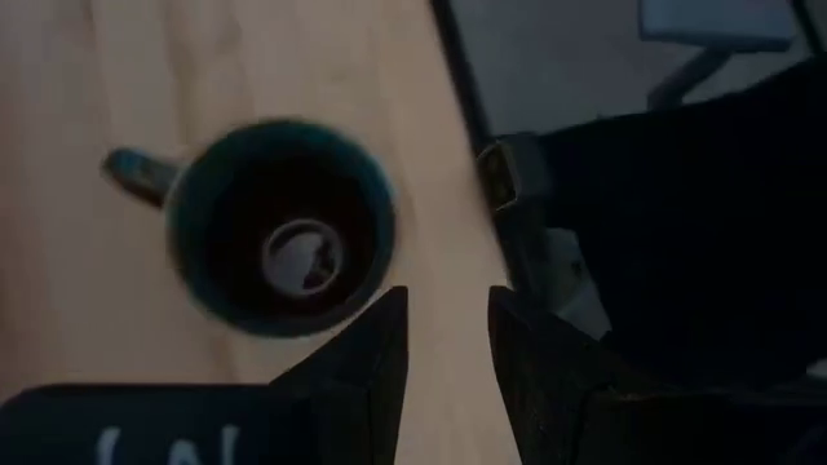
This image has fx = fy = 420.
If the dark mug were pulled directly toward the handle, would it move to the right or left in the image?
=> left
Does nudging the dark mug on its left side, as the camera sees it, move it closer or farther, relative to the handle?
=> farther
